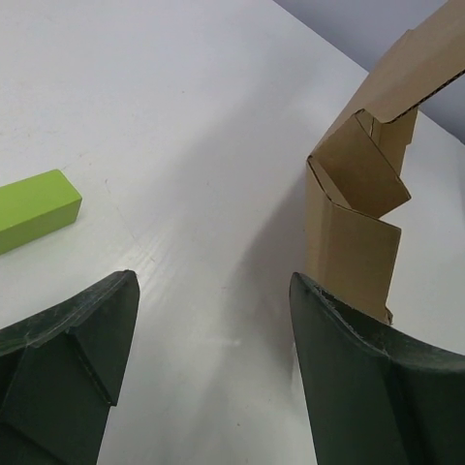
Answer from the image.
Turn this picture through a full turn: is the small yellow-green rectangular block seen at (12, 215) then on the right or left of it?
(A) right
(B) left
(B)
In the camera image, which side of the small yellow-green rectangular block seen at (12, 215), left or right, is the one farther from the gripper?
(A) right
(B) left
(B)
